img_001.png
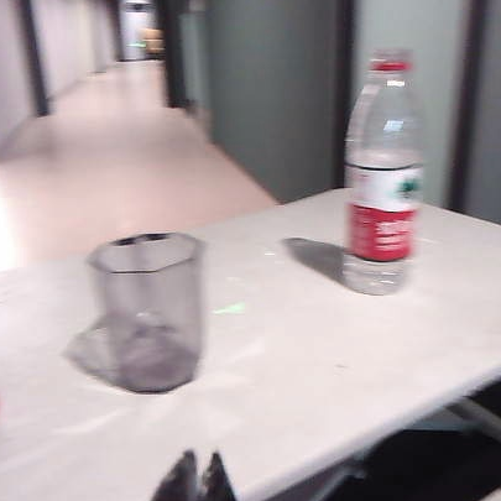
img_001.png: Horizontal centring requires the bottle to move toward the left.
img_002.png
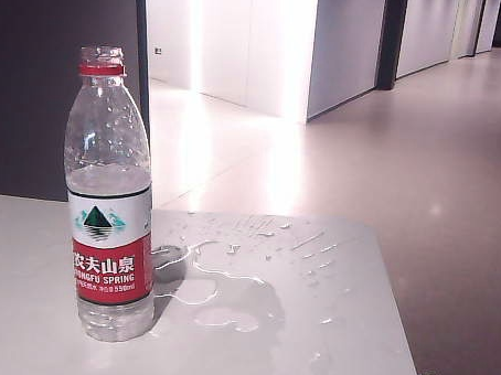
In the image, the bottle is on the left.
